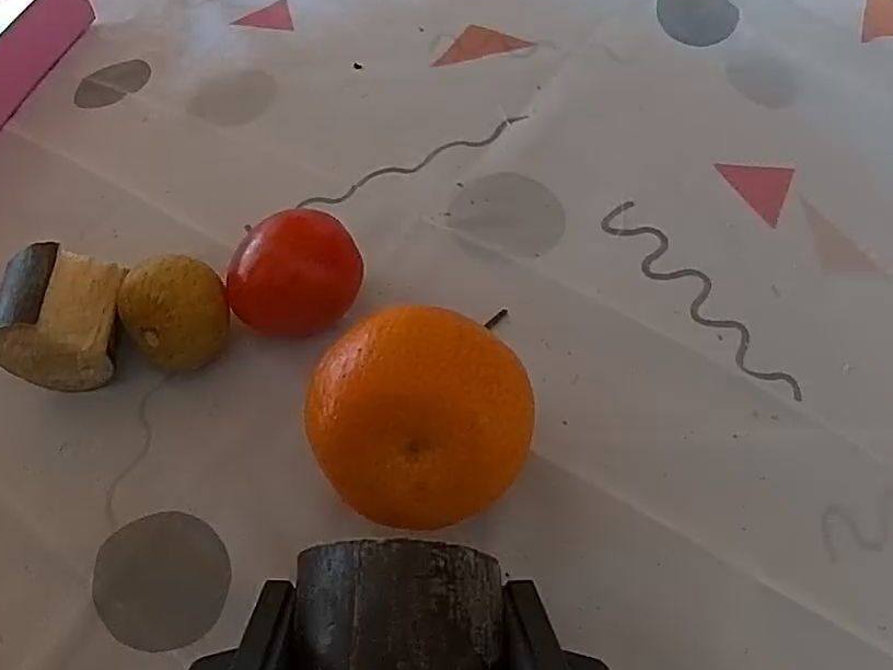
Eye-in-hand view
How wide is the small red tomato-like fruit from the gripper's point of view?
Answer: 2.9 centimetres.
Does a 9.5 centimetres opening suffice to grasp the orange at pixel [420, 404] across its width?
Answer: Yes.
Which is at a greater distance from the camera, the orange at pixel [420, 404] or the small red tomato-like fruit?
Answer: The small red tomato-like fruit.
